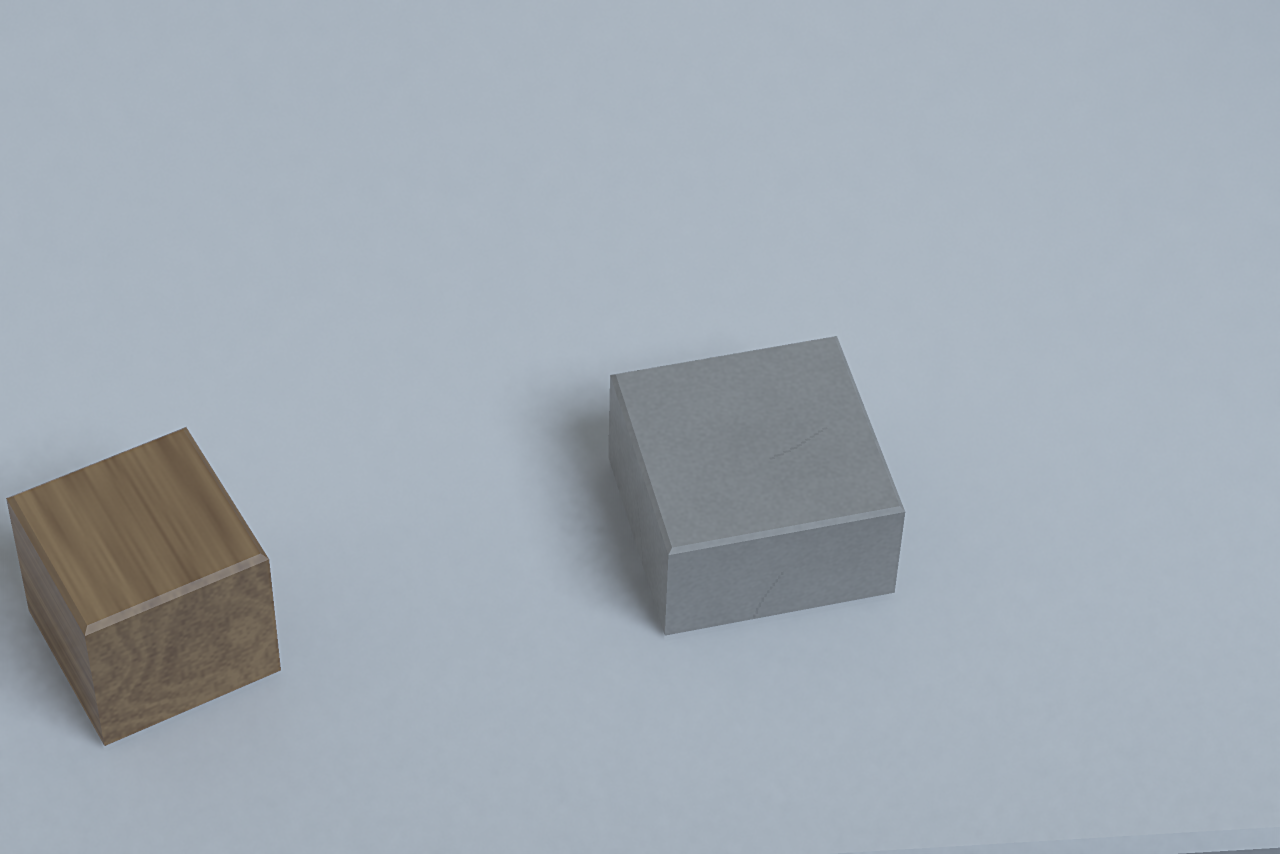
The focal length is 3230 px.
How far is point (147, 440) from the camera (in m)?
0.472
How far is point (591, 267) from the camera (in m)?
0.497
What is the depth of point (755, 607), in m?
0.450
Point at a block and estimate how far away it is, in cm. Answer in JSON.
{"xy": [753, 485], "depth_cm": 44.4}
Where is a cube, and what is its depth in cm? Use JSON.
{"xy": [146, 584], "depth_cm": 42.2}
